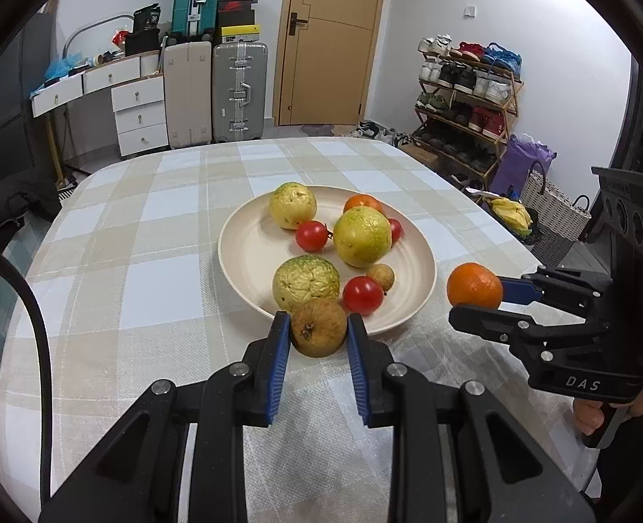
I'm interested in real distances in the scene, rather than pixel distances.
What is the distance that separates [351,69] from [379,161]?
2343mm

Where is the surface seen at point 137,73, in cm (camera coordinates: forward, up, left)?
(94.7, 112.0, 110.9)

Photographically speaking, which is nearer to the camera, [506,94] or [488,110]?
[506,94]

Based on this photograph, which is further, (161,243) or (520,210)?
(520,210)

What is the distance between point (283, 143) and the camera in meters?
0.53

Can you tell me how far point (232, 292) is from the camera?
8.93 inches

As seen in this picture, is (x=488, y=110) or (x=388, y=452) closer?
(x=388, y=452)

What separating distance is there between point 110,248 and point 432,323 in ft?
1.21

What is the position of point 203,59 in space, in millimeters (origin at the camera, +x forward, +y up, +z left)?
(1036, 1144, 671)

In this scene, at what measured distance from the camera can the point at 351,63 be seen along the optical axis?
205.2 cm

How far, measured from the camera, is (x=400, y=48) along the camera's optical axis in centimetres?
182.2

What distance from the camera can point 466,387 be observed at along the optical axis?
0.213ft

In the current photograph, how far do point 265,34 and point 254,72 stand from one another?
898mm

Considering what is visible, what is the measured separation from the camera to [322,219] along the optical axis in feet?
1.05

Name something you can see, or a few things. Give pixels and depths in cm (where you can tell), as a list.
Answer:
- shoe rack (464, 105): 134.8 cm
- small brown round fruit (318, 328): 11.5 cm
- woven basket (553, 216)
- orange (474, 285): 15.4 cm
- cream plate (240, 258): 25.0 cm

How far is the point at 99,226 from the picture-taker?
26.0cm

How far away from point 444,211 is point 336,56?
243.3cm

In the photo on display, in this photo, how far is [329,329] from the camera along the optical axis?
0.379 feet
